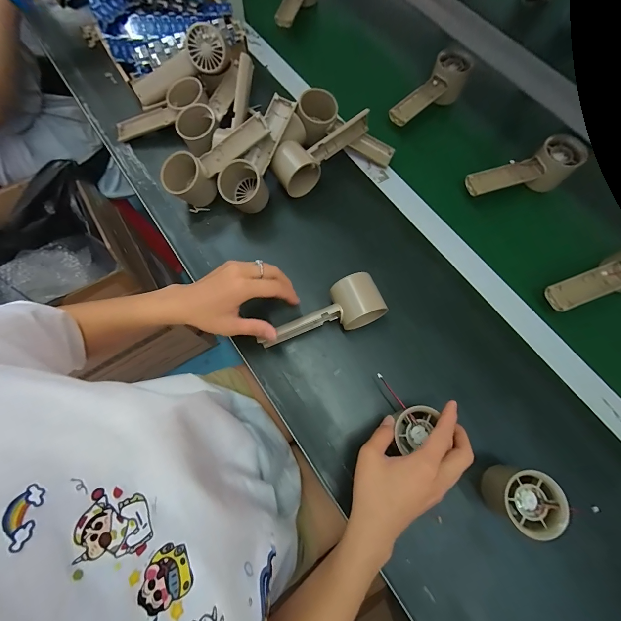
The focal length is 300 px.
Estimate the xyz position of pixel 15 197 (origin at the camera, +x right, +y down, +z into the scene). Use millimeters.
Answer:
(-658, -253, 672)

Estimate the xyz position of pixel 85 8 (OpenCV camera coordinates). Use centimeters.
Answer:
(-46.1, -62.0, 61.8)

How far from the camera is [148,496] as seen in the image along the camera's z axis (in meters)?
0.18

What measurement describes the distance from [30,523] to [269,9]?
35.30 inches

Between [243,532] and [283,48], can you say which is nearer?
[243,532]

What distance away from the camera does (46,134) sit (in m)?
0.69

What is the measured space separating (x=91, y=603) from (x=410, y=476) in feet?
0.75

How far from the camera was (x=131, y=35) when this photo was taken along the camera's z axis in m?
0.46

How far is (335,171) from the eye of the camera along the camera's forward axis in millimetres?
463

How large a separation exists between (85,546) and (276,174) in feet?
1.36

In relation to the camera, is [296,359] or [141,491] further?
[296,359]

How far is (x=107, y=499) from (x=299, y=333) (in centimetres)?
25.3

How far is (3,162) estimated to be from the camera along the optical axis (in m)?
0.67

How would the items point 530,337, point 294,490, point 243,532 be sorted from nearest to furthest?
point 243,532
point 530,337
point 294,490

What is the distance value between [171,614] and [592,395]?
46.5 cm

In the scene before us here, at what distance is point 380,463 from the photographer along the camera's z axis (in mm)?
284

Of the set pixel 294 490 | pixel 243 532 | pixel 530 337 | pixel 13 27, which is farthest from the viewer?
pixel 13 27

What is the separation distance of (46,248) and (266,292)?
2.636ft

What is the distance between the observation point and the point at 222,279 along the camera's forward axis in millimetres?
315

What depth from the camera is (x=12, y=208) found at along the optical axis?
0.68 m

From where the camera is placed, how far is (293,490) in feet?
1.45

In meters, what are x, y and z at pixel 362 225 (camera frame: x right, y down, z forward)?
(0.077, -0.126, 0.447)
